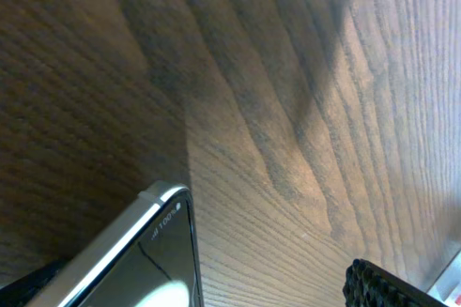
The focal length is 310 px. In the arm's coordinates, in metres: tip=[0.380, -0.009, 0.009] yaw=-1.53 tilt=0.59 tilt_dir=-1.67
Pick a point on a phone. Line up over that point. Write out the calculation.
Phone: at (124, 292)
Spot straight below the gripper: (181, 244)
Offset right in the picture ≈ -0.024 m
Offset up in the picture ≈ 0.002 m
Picture right, in the arm's axes = (cos(yaw), sin(yaw)) = (cos(-1.53), sin(-1.53)) = (0.041, -0.999)
Picture up, in the arm's axes = (-sin(yaw), cos(yaw)) = (0.999, 0.041)
Move = offset right * picture right + offset up * picture up = -0.024 * (0.041, -0.999) + 0.002 * (0.999, 0.041) = (0.001, 0.024) m
Goal = tip + move = (0.380, -0.009) + (0.001, 0.024) = (0.381, 0.015) m
Distance to move = sqrt(0.001^2 + 0.024^2) = 0.024 m
Lined up to begin with (within 0.02 m)? 0.024 >= 0.02, so no
